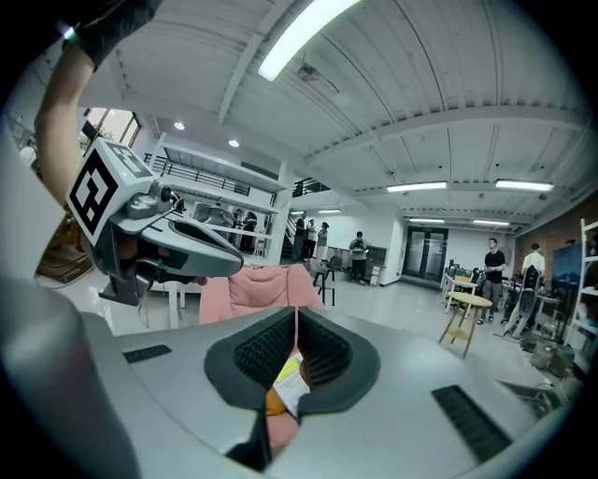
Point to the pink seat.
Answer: x=253, y=286
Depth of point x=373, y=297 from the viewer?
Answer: The camera is 9.8 ft from point x=373, y=297.
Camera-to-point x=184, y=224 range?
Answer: Point x=184, y=224 sits about 0.5 ft away.
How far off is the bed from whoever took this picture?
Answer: This image doesn't seem to have a bed in it.
